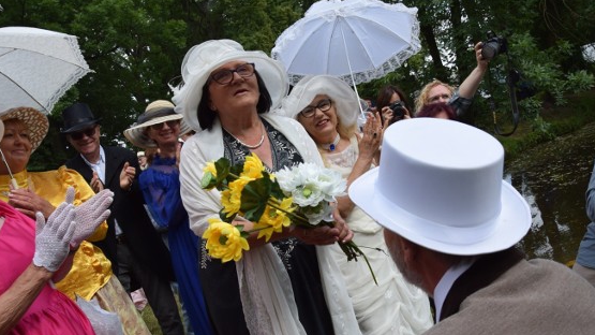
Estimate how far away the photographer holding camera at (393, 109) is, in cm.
486.7
